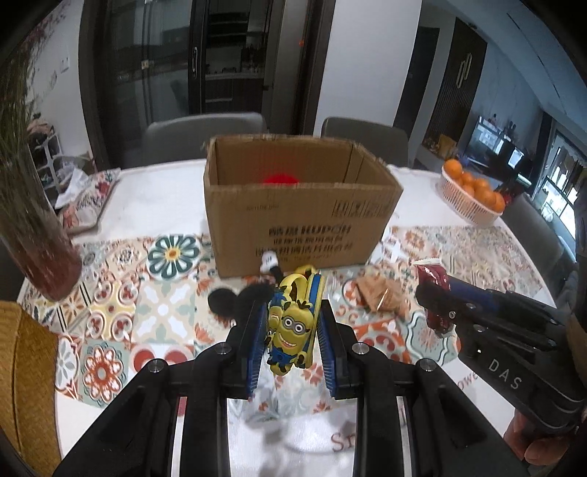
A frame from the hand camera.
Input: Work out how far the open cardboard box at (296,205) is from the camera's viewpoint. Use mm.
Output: 234
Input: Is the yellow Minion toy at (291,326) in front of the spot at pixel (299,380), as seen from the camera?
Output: yes
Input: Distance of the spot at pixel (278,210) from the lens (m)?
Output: 0.235
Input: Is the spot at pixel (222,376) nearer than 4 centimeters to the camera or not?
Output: no
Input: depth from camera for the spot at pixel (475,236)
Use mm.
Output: 479
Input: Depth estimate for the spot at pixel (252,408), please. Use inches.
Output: 7.9
